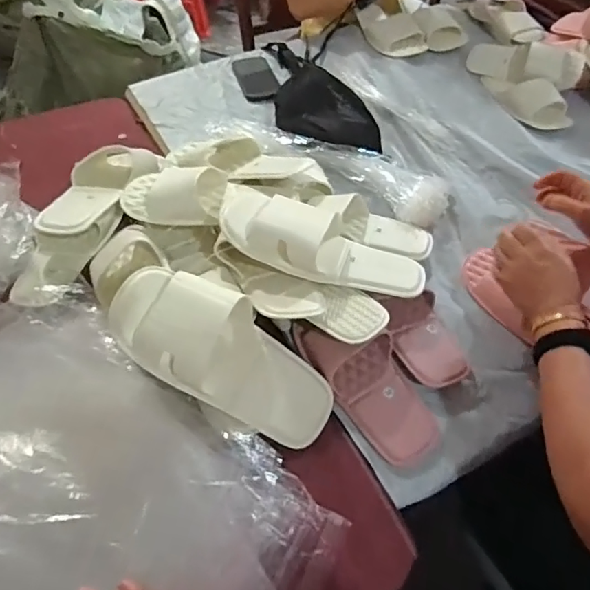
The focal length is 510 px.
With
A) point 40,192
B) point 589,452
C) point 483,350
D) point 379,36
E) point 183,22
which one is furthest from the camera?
point 183,22

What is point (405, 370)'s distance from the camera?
24.56 inches

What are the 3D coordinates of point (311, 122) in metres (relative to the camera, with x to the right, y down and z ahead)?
(0.030, -0.301, 0.856)

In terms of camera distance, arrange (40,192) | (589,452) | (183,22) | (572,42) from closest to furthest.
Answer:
(589,452)
(40,192)
(572,42)
(183,22)

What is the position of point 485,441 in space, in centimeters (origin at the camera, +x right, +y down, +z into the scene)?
(21.7, 16.4, 58.1)

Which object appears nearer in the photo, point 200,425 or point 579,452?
point 579,452

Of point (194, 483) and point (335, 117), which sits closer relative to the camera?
point (194, 483)

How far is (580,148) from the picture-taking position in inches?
33.80

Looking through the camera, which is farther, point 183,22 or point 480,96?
point 183,22

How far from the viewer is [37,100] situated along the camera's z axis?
1.339 m

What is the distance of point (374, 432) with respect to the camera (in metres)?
0.588

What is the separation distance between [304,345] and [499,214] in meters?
0.380

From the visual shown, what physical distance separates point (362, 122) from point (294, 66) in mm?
261

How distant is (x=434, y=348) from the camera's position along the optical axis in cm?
63.0

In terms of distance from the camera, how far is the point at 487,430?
587 mm

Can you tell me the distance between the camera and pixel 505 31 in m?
1.075

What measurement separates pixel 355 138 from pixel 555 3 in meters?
0.676

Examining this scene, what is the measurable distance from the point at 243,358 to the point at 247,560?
19.3cm

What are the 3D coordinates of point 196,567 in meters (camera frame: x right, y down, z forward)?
(-0.091, 0.253, 0.508)

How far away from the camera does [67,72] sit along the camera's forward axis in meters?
1.303

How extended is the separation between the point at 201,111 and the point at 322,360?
60.8cm

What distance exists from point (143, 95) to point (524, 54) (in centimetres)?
76.0

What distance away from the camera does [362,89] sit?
0.978m
